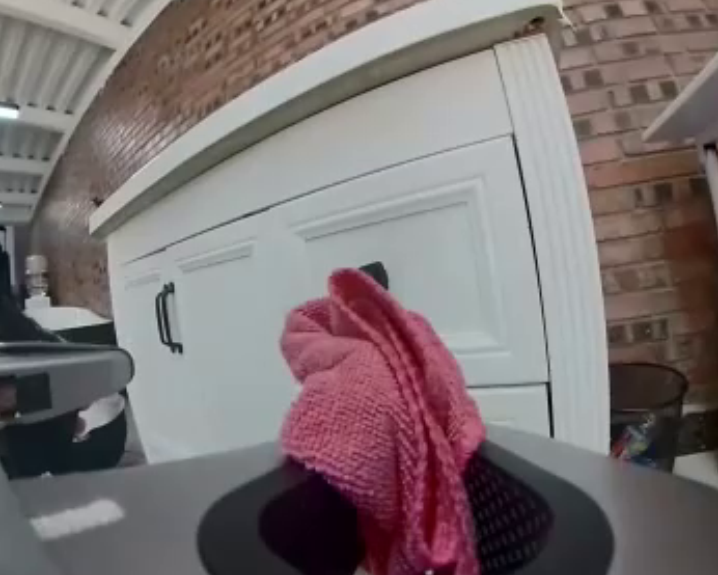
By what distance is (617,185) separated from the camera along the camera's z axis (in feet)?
1.699

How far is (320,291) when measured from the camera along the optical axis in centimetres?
36.1

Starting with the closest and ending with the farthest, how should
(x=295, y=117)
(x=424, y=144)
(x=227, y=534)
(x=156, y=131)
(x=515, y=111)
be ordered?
1. (x=227, y=534)
2. (x=515, y=111)
3. (x=424, y=144)
4. (x=295, y=117)
5. (x=156, y=131)

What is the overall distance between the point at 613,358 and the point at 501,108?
0.641 m

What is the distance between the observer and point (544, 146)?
217mm

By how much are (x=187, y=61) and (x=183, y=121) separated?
374 millimetres

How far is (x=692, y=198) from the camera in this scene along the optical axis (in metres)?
0.425

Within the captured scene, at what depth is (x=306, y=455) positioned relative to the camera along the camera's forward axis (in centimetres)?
7.4

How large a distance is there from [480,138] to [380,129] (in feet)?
0.344

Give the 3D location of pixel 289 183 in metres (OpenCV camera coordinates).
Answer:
(-0.087, -0.124, 0.372)

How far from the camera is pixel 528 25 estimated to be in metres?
0.197

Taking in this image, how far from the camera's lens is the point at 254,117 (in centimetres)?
34.4

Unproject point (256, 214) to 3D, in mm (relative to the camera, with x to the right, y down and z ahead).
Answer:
(-138, -95, 413)

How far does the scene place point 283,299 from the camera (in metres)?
0.395

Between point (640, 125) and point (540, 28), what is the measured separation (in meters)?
0.546

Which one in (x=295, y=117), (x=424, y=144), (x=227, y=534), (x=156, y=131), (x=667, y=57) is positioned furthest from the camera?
(x=156, y=131)

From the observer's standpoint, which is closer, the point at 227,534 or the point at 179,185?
the point at 227,534

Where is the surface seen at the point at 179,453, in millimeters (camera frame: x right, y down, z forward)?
(-414, 371, 644)

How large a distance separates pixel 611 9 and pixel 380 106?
0.779m

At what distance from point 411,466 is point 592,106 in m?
0.819

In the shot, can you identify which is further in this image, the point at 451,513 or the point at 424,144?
the point at 424,144

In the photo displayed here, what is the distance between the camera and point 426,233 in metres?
0.287

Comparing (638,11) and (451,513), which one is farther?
(638,11)
